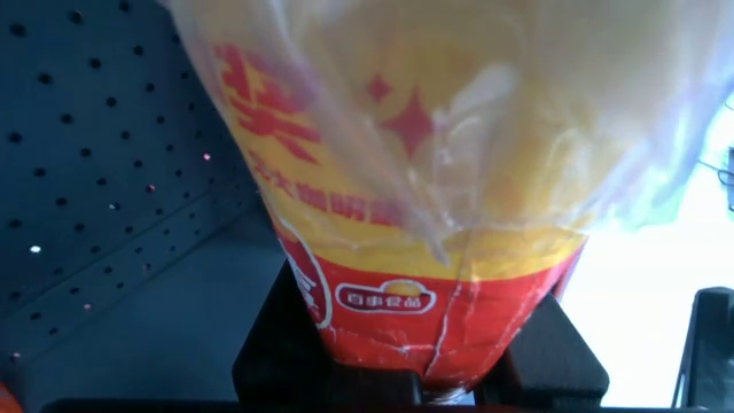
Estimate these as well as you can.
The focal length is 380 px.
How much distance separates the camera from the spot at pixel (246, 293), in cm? 35.7cm
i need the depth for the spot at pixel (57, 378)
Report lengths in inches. 11.3in
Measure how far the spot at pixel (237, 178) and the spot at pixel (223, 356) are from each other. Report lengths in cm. 16.8cm
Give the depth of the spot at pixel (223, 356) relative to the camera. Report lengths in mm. 322mm
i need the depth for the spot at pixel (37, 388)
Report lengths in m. 0.279m
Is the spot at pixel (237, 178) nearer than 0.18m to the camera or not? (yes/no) No
